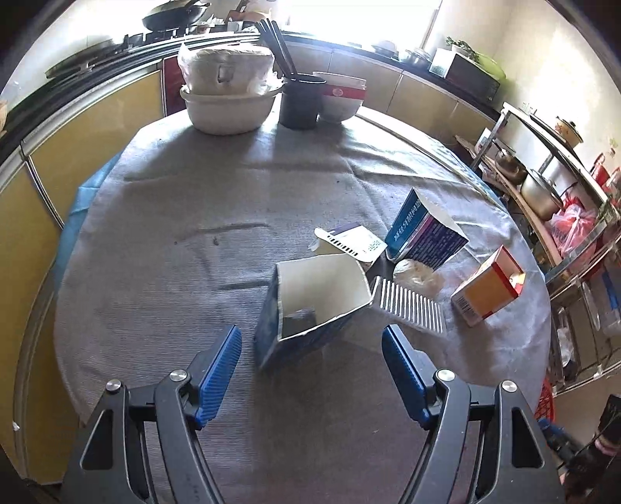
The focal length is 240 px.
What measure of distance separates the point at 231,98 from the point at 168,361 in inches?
13.55

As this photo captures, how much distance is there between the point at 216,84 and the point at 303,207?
9.72 inches

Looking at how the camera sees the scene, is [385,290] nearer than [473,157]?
Yes

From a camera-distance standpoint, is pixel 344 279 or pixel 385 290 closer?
pixel 344 279

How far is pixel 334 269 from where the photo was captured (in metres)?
0.13

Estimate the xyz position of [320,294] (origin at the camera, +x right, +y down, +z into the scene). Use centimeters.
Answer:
(0.5, 1.4, 11.7)

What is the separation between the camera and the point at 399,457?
0.14 metres

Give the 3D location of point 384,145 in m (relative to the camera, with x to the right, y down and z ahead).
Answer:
(0.153, -0.250, 0.432)

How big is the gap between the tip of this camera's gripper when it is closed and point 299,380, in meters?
0.07

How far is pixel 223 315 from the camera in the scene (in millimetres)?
187

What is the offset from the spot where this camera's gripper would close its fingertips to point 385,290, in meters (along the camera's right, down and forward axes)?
(0.059, -0.016, 0.047)

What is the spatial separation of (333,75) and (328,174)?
9.21 inches

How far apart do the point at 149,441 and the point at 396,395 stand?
0.21 meters

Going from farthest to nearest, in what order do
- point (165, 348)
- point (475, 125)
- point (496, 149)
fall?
point (475, 125), point (496, 149), point (165, 348)

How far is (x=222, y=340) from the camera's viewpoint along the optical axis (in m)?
0.10

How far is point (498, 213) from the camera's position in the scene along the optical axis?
40.6 centimetres

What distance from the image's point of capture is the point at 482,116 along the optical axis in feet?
3.47

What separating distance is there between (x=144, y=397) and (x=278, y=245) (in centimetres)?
19.0

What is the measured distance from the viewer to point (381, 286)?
180 mm

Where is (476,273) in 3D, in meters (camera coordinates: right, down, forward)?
(0.184, 0.009, 0.218)

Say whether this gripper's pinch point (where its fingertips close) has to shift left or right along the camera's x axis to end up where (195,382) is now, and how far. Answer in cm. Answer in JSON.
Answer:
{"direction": "left", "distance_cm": 4.1}

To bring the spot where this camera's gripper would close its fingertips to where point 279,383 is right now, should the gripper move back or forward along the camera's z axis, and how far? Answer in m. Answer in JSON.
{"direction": "forward", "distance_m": 0.035}

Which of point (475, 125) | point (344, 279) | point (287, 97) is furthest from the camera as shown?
point (475, 125)

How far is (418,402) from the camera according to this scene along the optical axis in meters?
0.07

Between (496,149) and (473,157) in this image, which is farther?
(473,157)

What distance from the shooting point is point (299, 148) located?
353 mm

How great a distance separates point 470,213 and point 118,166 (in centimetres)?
61.4
